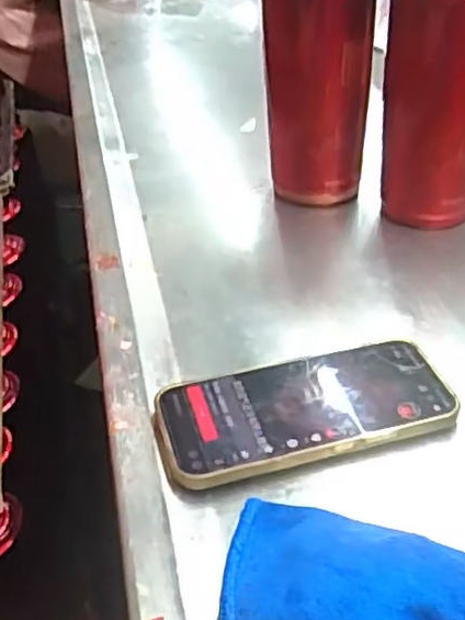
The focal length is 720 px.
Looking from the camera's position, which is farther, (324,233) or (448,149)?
(324,233)

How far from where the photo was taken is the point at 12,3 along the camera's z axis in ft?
5.06

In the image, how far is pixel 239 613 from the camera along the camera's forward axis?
26.0 centimetres

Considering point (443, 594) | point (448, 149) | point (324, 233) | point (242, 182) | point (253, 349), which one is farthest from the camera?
point (242, 182)

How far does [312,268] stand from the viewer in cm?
55.3

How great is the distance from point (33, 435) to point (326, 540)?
3.047 feet

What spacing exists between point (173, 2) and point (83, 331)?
0.57 meters

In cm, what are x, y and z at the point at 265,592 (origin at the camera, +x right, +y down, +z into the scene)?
(1.2, 10.8, 26.2)

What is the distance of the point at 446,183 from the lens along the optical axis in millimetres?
542

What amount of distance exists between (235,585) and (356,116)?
0.41 metres

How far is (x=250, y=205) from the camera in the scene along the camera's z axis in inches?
60.01

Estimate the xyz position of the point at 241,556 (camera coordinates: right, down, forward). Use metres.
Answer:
(0.004, 0.103, 0.289)

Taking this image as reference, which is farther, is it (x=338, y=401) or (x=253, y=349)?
(x=253, y=349)

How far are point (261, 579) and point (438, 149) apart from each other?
384 mm

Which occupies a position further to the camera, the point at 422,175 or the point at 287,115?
the point at 287,115

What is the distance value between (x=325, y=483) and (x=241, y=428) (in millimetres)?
53

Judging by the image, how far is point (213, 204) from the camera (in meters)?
1.60

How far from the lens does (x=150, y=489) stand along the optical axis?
0.36 metres

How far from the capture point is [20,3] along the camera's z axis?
5.135 feet

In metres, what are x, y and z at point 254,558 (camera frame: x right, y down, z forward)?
(0.009, 0.103, 0.286)

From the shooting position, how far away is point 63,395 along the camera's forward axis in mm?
1138

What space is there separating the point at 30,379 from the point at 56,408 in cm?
5.9

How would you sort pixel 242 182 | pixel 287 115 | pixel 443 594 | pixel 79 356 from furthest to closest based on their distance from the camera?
pixel 242 182
pixel 79 356
pixel 287 115
pixel 443 594
